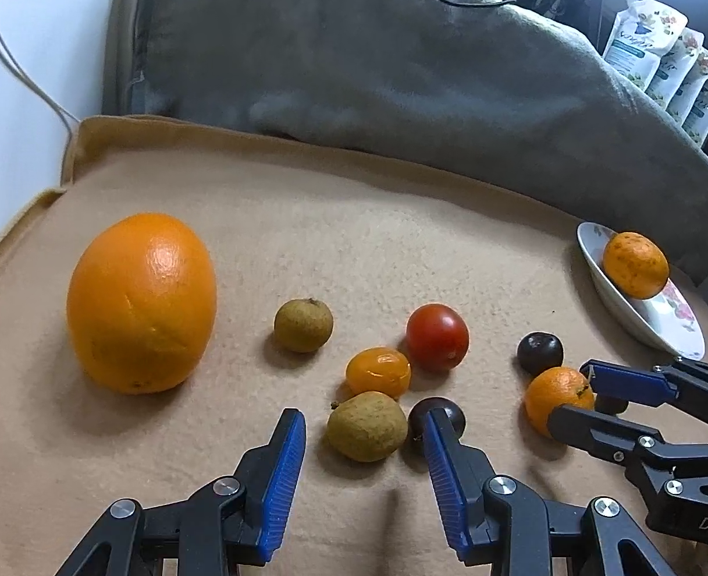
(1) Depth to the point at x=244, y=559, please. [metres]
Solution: 0.060 m
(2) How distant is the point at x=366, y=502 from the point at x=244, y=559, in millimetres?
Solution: 64 mm
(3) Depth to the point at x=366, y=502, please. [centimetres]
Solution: 11.4 cm
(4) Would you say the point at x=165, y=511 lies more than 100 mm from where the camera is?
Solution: No
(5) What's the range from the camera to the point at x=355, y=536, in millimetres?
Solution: 103 mm
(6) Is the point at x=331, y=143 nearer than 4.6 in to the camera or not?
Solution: No
